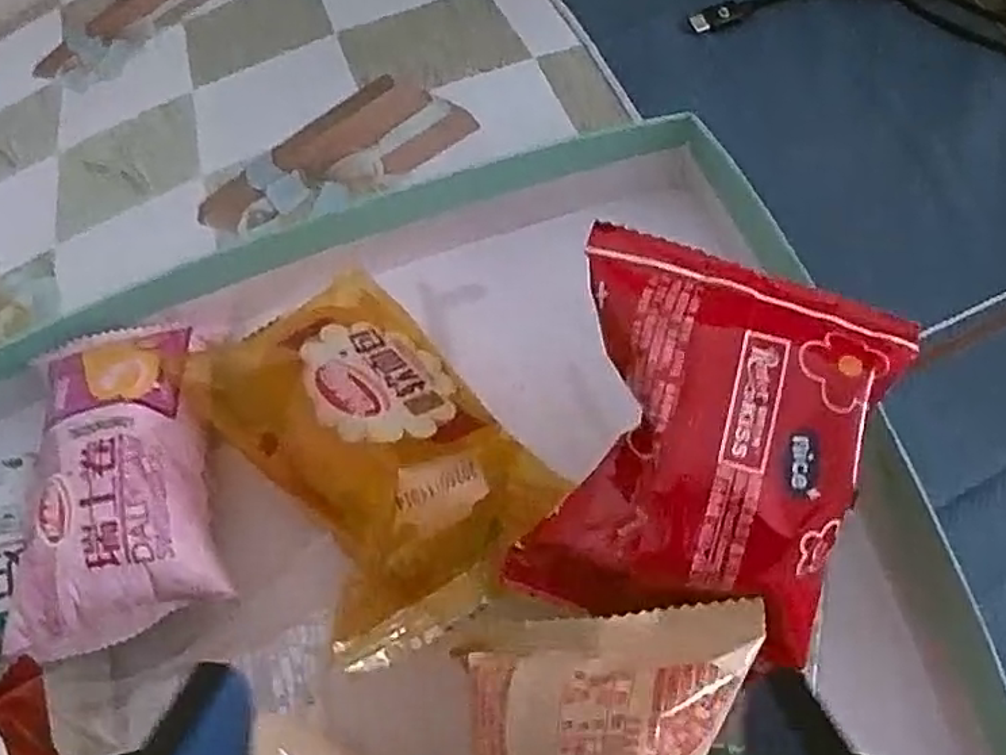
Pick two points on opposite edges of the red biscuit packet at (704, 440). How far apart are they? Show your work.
True size ≈ 7.1 cm
Edges: (652, 604), (759, 273)
Apparent size = √((759 - 652)² + (604 - 273)²) = 348 px
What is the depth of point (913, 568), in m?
0.19
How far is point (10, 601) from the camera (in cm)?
19.5
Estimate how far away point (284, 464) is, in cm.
19.2
